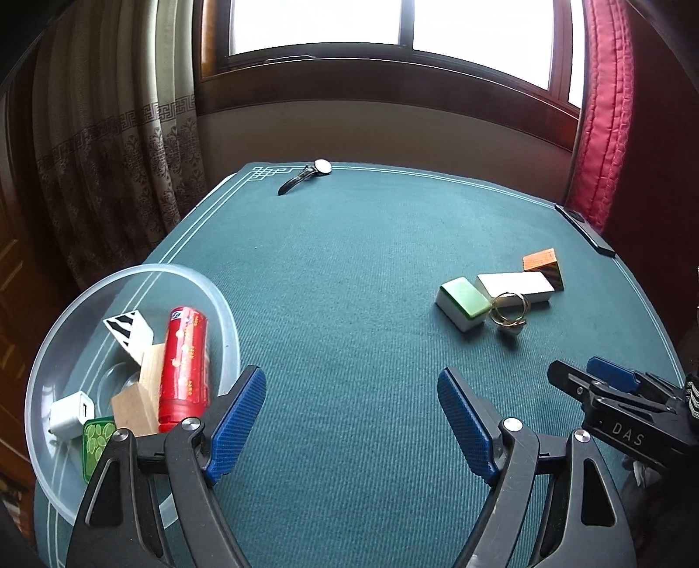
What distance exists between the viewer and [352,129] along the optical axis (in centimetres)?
57.0

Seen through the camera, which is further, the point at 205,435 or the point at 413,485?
the point at 413,485

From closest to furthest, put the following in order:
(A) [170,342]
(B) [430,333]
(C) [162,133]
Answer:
(A) [170,342] → (B) [430,333] → (C) [162,133]

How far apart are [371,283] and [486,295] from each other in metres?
0.102

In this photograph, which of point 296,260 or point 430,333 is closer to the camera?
point 430,333

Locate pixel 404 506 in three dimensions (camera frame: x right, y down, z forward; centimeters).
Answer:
(3.0, 11.5, 11.0)

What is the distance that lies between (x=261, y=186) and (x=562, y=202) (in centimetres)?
81.5

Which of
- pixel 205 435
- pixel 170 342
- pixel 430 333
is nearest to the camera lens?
pixel 205 435

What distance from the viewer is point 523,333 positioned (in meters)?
0.197

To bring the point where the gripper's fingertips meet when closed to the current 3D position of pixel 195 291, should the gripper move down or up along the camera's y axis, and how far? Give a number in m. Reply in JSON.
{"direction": "up", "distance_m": 0.037}

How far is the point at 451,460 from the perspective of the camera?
0.129 m

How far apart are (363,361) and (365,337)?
0.020 m

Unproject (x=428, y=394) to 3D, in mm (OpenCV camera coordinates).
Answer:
(51, 65, 161)

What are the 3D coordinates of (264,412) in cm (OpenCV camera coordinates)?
(-5.3, 7.2, 14.9)

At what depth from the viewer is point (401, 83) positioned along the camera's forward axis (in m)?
0.478

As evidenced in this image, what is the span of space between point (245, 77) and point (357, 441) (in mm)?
772

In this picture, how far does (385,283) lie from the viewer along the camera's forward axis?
23.4 centimetres

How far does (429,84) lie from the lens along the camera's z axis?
18.49 inches

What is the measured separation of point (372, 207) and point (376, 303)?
17.1 centimetres

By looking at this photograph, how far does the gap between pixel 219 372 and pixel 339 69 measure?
2.178 feet

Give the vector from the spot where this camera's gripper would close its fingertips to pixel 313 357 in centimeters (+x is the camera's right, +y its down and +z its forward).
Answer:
(-2.5, 0.8, 4.9)

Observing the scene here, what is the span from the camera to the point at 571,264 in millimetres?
280

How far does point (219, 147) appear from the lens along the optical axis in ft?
1.994

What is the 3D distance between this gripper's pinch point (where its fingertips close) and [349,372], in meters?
0.045

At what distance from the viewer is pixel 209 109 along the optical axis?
0.530 m

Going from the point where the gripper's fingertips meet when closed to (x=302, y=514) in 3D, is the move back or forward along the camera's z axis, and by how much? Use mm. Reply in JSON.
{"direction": "back", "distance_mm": 24}

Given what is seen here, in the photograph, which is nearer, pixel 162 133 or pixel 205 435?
pixel 205 435
